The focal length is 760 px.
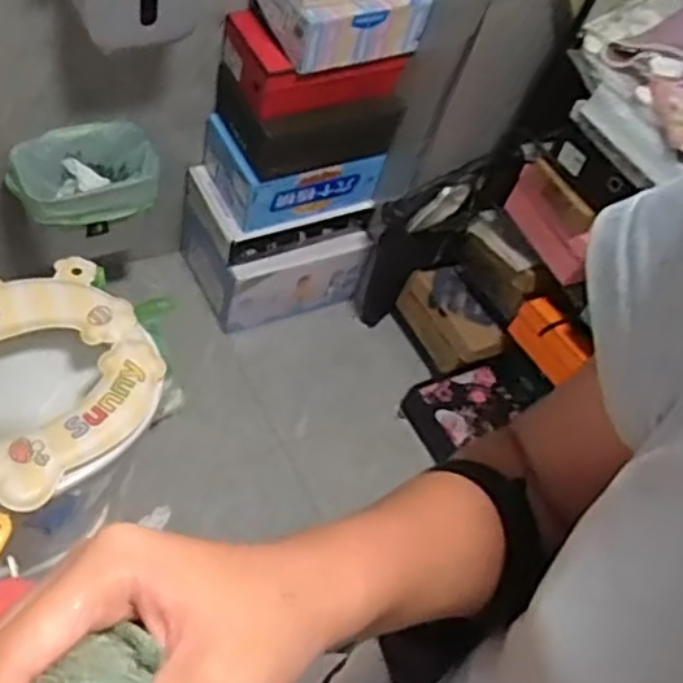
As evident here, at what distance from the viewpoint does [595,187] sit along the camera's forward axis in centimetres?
143.5

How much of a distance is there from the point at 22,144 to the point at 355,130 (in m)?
0.64

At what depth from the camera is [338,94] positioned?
1.42m

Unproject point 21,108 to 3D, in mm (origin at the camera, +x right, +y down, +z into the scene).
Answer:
(-615, -449, 1360)

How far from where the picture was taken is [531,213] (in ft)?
5.05

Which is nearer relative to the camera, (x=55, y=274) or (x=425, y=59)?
(x=55, y=274)

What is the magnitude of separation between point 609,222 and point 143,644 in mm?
239

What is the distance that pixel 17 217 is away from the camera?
4.903 feet

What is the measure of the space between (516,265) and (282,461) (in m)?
0.63

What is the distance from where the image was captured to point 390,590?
0.27 meters

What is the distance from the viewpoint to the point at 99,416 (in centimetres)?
106.4

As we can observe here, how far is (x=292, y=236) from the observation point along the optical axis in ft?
5.42

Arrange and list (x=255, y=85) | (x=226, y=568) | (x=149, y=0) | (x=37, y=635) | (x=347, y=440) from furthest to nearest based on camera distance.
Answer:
(x=347, y=440) → (x=255, y=85) → (x=149, y=0) → (x=226, y=568) → (x=37, y=635)

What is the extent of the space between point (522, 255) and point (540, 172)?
18.7 centimetres

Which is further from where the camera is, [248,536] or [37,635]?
[248,536]

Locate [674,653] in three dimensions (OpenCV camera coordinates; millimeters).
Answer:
(92, 89, 243)

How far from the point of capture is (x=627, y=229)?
1.024 ft

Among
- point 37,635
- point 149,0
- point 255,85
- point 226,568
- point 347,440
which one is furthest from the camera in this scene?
point 347,440

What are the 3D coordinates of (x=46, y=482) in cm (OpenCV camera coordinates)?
(-39.9, 19.0, 97.4)

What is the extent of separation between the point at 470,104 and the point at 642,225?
1294 mm

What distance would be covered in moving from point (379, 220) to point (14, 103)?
2.656 ft

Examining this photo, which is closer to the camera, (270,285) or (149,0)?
(149,0)

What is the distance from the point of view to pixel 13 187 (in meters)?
1.36
